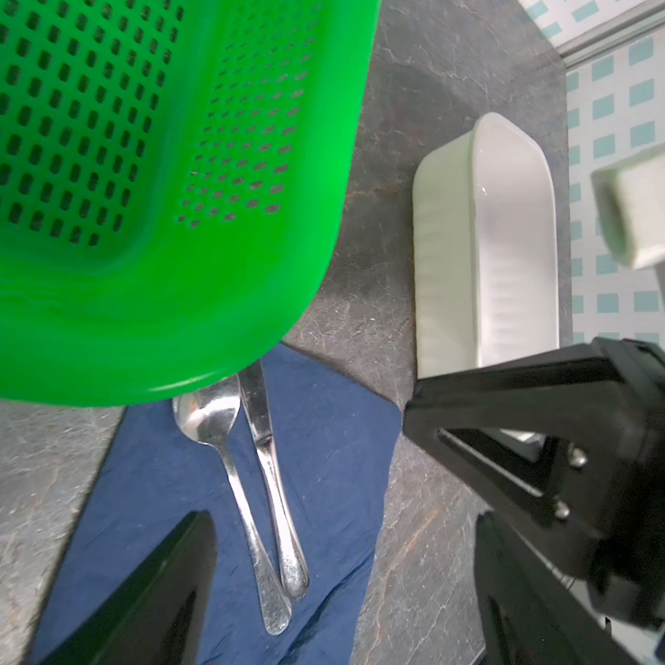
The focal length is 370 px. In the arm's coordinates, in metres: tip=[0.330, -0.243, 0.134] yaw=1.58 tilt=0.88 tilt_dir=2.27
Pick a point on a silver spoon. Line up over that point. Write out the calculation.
Silver spoon: pixel (209, 411)
Where the gripper would land: (169, 442)
Offset right in the picture ≈ 0.020 m
Offset up in the picture ≈ 0.012 m
Picture right, in the arm's axes = (cos(yaw), sin(yaw)) = (cos(1.58), sin(1.58)) = (-0.009, 1.000)
Picture up, in the arm's axes = (-sin(yaw), cos(yaw)) = (-1.000, -0.009)
Move = offset right × picture right + offset up × picture up = 0.020 × (-0.009, 1.000) + 0.012 × (-1.000, -0.009) = (-0.012, 0.020) m
New position = tip + move = (0.330, -0.243) + (-0.012, 0.020) = (0.318, -0.223) m
Distance to move = √((-0.012)² + 0.020²) = 0.023 m
Lined up before the move (within 0.02 m)? 0.023 ≥ 0.02, so no
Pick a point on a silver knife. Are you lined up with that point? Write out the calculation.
Silver knife: pixel (264, 444)
Where the gripper would land: (169, 442)
Offset right in the picture ≈ 0.053 m
Offset up in the picture ≈ -0.010 m
Picture right, in the arm's axes = (cos(yaw), sin(yaw)) = (cos(1.58), sin(1.58)) = (-0.009, 1.000)
Picture up, in the arm's axes = (-sin(yaw), cos(yaw)) = (-1.000, -0.009)
Move = offset right × picture right + offset up × picture up = 0.053 × (-0.009, 1.000) + (-0.010) × (-1.000, -0.009) = (0.010, 0.053) m
New position = tip + move = (0.330, -0.243) + (0.010, 0.053) = (0.340, -0.190) m
Distance to move = √(0.010² + 0.053²) = 0.054 m
Lined up (within 0.02 m)? 0.054 ≥ 0.02, so no
